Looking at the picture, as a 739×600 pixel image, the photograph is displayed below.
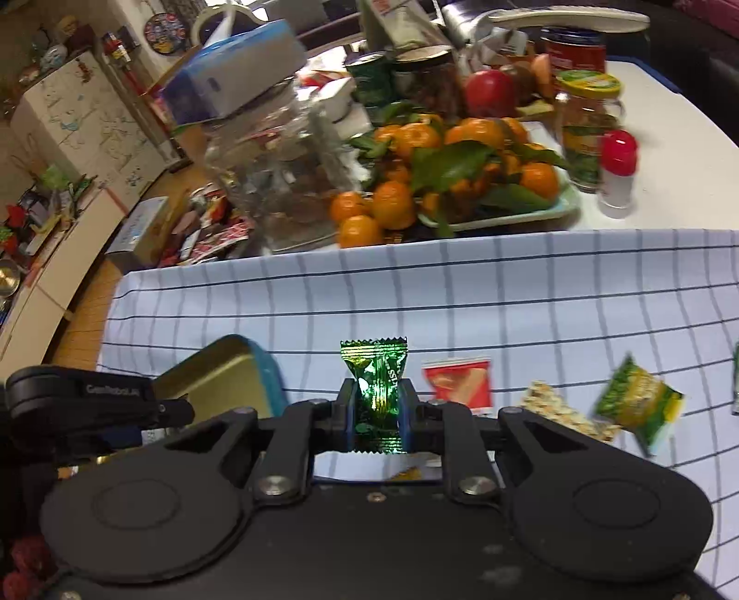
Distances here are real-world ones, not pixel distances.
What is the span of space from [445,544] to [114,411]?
16.7cm

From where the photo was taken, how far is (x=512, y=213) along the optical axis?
0.26 m

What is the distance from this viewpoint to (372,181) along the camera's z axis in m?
0.31

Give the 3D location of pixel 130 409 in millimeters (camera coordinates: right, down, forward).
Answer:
(-130, 55, 139)

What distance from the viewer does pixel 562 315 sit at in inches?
9.64

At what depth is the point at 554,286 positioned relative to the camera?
249 millimetres

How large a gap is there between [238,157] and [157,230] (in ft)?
0.92

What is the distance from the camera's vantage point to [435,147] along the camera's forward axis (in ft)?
0.95

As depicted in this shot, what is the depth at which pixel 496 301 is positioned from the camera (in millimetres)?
265

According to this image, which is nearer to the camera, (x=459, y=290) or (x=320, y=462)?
(x=320, y=462)

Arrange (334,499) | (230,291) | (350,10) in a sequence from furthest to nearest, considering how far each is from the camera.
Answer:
1. (350,10)
2. (230,291)
3. (334,499)

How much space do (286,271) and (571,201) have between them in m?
0.27

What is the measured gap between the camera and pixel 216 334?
0.33 meters

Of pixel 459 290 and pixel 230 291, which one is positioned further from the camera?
pixel 230 291

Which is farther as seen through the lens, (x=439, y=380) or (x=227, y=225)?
(x=227, y=225)

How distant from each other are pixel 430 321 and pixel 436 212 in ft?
0.29

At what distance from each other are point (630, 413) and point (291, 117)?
0.36m

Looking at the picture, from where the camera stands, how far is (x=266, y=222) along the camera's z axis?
368 mm

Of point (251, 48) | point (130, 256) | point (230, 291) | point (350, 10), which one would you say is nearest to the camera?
point (251, 48)

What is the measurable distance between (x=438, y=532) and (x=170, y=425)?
0.680 feet

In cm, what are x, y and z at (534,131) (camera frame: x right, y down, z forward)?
(20.0, -22.1, 37.1)

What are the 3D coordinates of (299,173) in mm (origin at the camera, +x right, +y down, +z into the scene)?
(-77, -127, 315)

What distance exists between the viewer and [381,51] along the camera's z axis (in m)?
0.41
